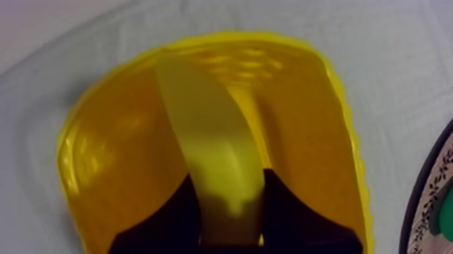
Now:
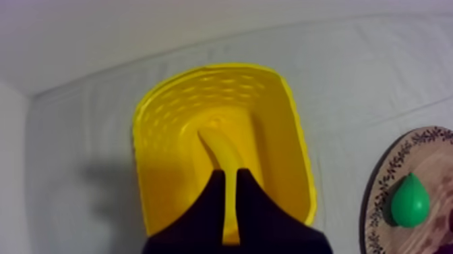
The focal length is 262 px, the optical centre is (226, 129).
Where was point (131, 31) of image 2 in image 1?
out of view
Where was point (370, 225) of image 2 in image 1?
[414, 241]
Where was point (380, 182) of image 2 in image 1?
[431, 185]
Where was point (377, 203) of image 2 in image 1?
[424, 213]
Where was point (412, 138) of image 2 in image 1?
out of view
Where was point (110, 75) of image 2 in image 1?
[42, 56]
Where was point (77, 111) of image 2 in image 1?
[11, 114]
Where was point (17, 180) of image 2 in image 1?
out of view
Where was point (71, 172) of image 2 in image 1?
[21, 199]
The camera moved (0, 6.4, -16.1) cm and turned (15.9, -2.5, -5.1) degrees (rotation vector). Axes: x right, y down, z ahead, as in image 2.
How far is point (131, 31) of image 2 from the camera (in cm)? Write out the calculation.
In image 1: out of view, so can't triangulate
Estimated depth ≈ 39.3 cm
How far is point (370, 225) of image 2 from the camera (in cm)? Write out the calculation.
In image 1: (414, 241)
Lens distortion: too large to triangulate
Estimated depth ≈ 33.4 cm
